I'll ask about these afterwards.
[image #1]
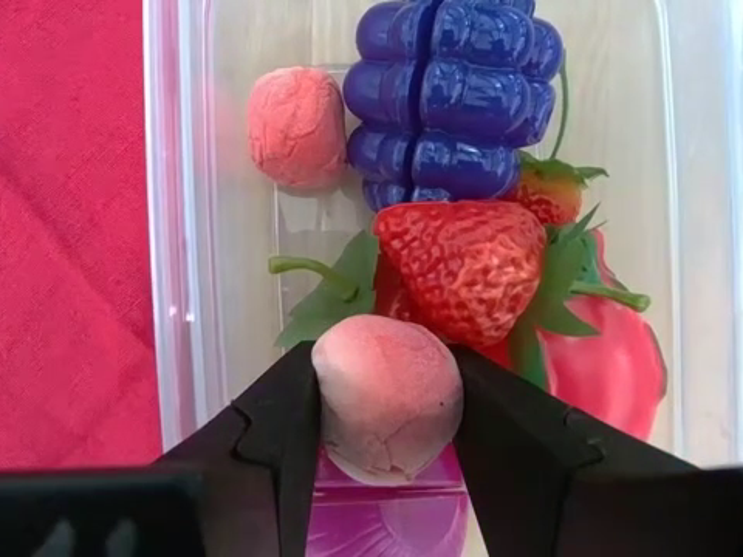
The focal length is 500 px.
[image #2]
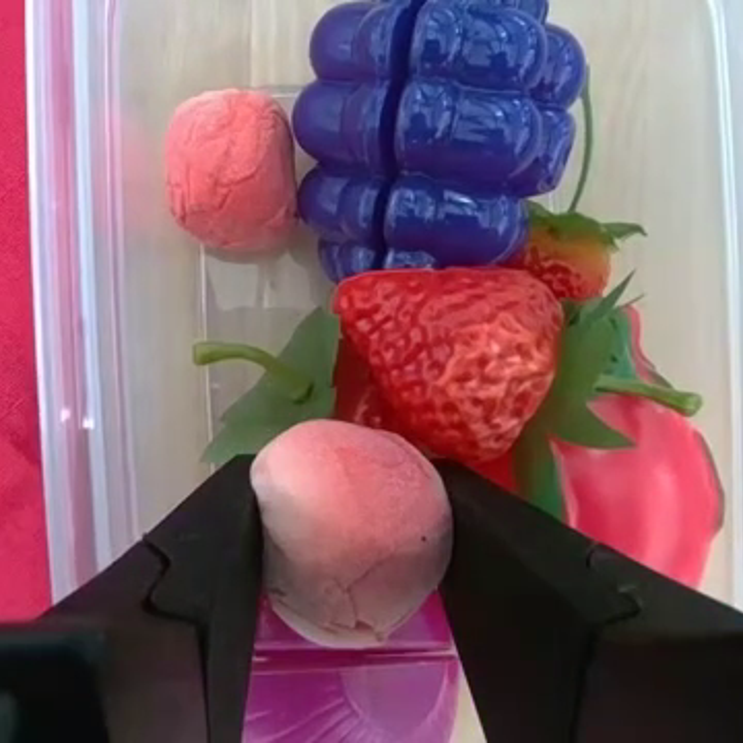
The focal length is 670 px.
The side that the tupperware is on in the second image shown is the right.
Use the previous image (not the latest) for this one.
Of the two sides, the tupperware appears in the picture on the right.
